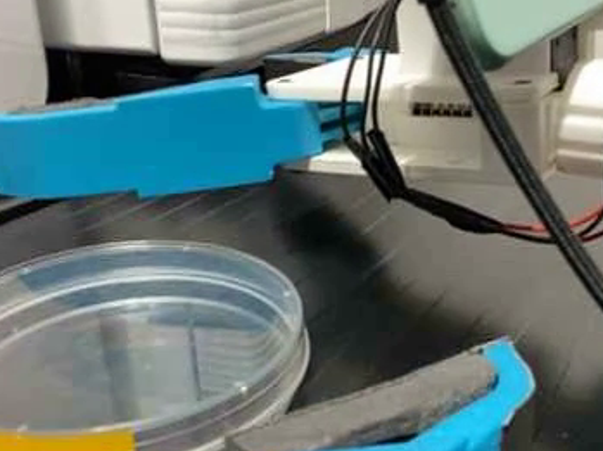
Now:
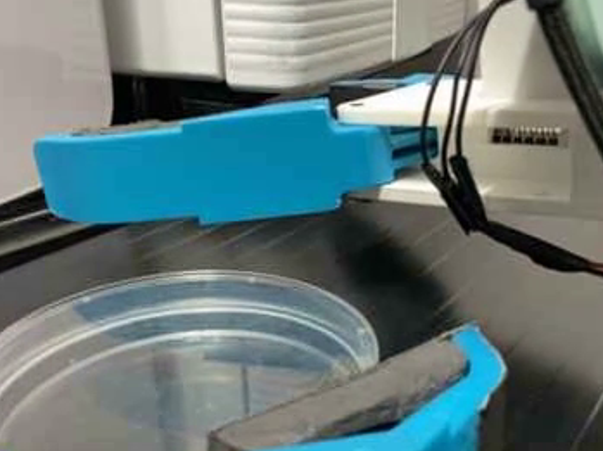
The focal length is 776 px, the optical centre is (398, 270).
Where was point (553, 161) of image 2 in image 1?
[466, 132]
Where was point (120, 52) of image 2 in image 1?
[52, 28]
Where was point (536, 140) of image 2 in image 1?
[453, 112]
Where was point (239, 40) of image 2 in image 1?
[172, 16]
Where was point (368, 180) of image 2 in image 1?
[299, 152]
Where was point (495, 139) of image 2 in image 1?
[415, 111]
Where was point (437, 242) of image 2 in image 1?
[370, 208]
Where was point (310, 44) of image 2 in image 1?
[242, 18]
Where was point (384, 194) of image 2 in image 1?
[314, 165]
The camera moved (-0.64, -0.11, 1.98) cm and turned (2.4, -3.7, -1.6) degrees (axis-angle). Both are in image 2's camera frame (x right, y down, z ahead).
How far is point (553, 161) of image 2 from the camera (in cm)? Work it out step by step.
In image 1: (466, 132)
Lens distortion: small
Corrected for the turn = (466, 132) rotated by (-2.4, 3.7, 1.6) degrees = (520, 167)
Parallax in x = 520 - 553 = -33 px
Pixels from centre = 520 - 398 = 122 px
Depth = (focal length * move right - pixels from centre * move ahead) / parallax = (776 * (-0.64) - 122 * 1.98) / (-33) = (-496.64 - 241.56) / (-33) = -738.2 / (-33) = 22.4 cm
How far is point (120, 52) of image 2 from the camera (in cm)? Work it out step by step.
In image 1: (52, 28)
Lens distortion: small
Corrected for the turn = (52, 28) rotated by (-2.4, 3.7, 1.6) degrees = (120, 60)
Parallax in y = 60 - 52 = 8 px, too small to triangulate
Estimated depth ~ 42.3 cm
